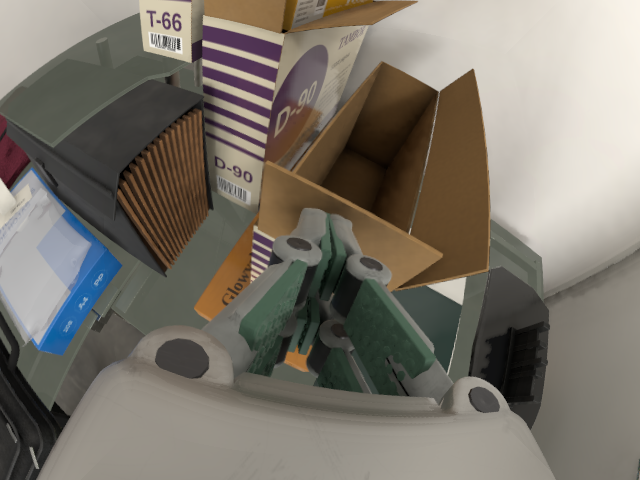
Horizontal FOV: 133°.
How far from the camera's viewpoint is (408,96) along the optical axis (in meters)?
0.427

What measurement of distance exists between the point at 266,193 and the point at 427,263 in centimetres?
9.9

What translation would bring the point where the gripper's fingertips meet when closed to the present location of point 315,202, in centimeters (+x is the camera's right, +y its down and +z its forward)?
(0.1, -3.4, 1.5)

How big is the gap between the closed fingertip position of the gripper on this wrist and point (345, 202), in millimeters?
37

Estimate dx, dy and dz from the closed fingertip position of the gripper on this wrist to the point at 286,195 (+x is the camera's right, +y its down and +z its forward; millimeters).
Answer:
(-15, -39, 20)

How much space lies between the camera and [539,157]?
54.3 cm

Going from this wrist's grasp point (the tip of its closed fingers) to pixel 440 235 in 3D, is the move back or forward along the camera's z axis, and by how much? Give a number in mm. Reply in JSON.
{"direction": "forward", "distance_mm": 60}

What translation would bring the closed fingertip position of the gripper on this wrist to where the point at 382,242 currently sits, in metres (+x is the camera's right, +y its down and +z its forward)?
(0.037, -0.014, 0.018)

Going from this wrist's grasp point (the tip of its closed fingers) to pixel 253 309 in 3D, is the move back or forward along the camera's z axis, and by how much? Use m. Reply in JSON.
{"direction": "back", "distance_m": 0.076}

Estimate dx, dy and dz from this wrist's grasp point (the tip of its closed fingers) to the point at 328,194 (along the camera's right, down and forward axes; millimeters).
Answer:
(8, -37, 6)

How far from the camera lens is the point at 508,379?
444 millimetres

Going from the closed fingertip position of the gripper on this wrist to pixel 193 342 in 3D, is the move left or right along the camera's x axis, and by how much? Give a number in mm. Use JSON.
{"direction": "left", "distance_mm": 16}

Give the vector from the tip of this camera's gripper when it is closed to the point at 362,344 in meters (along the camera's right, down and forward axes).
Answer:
(0.016, 0.016, -0.052)

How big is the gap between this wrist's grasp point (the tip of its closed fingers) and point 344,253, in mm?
38

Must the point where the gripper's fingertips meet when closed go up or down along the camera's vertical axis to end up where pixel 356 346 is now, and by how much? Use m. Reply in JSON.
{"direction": "down", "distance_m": 0.017}

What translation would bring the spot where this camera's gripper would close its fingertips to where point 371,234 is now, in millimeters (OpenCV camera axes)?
(31, -18, 16)

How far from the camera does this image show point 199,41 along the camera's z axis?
0.258 meters

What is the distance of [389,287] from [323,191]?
8.7 cm

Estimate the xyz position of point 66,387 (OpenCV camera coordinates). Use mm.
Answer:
(-1127, 656, 720)
